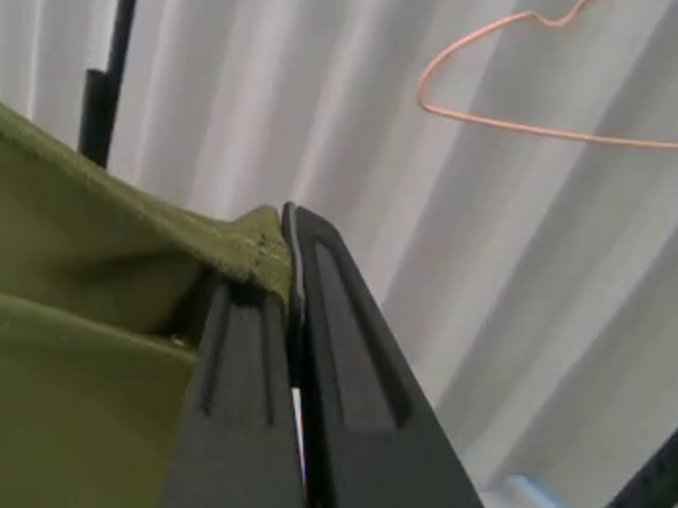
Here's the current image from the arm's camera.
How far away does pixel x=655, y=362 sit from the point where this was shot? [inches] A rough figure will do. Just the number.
49
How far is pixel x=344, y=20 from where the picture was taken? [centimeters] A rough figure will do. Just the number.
122
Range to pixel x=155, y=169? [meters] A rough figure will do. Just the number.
1.47
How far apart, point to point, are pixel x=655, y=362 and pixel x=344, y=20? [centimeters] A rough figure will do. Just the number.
84
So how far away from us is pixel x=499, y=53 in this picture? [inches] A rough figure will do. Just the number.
45
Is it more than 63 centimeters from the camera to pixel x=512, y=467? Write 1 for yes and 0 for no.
1
